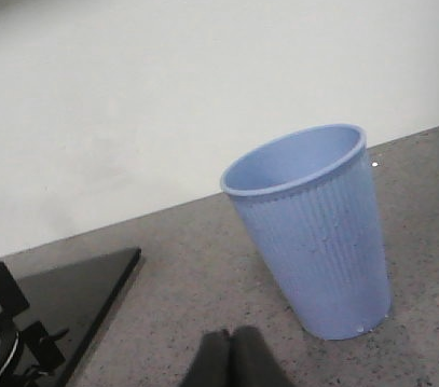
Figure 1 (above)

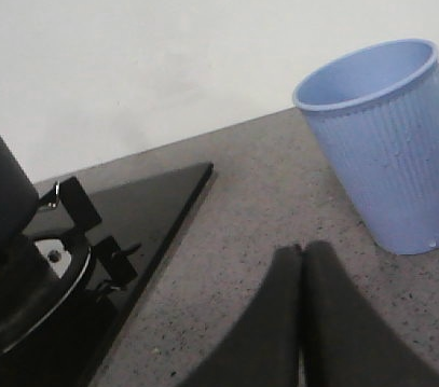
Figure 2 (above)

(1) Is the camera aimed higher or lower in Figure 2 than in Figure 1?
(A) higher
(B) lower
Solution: (B)
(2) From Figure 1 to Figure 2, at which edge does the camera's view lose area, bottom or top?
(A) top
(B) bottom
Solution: (A)
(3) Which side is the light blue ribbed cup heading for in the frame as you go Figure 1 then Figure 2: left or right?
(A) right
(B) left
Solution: (A)
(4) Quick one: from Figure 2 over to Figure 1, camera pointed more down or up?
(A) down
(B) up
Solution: (B)
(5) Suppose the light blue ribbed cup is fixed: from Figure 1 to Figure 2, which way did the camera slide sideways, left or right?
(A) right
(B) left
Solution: (B)
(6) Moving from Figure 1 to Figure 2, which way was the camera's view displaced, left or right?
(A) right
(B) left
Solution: (B)
